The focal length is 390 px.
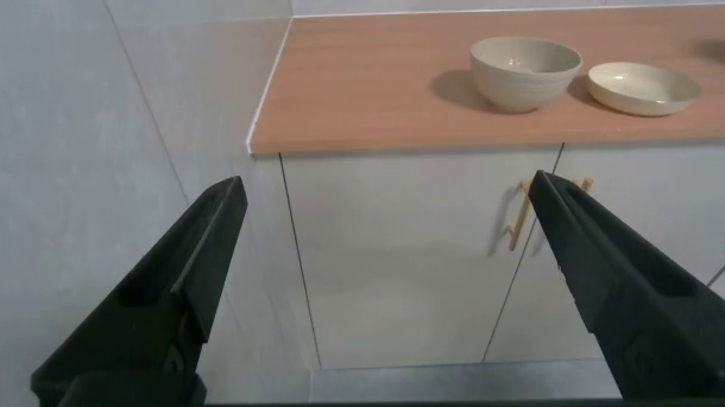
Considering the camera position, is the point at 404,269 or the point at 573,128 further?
the point at 404,269

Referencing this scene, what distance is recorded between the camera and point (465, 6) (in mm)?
902

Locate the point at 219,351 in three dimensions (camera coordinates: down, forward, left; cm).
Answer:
(13.6, 35.3, 13.2)

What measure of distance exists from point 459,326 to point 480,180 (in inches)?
15.61

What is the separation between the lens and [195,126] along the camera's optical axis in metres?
0.298

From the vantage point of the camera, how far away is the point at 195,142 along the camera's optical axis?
0.976ft

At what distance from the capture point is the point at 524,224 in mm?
606

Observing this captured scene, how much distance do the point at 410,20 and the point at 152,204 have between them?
79.4 cm

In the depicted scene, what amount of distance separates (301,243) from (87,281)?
0.420 m

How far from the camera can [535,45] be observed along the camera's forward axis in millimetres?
559

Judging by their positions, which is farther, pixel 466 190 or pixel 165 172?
pixel 466 190

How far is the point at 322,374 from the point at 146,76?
3.017 feet

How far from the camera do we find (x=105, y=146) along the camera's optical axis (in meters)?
0.196

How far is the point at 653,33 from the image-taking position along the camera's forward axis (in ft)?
2.791

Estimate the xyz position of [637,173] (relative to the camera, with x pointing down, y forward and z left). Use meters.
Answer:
(-0.043, 0.550, -0.394)

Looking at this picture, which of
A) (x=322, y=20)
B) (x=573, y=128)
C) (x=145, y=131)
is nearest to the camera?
(x=145, y=131)

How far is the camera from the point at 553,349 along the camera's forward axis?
933 millimetres
